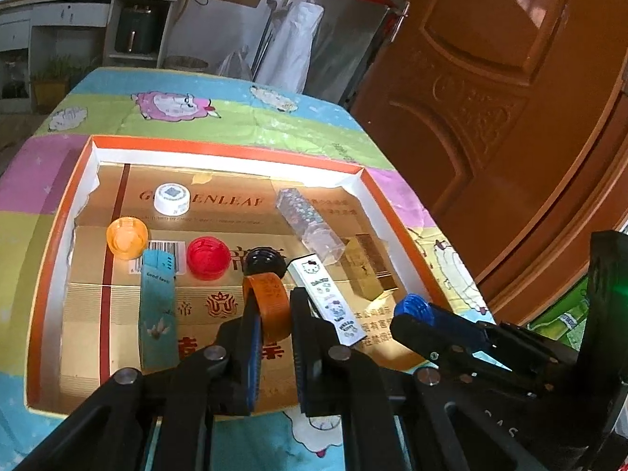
To grasp the red cap, the gripper must open about 0.031 metres.
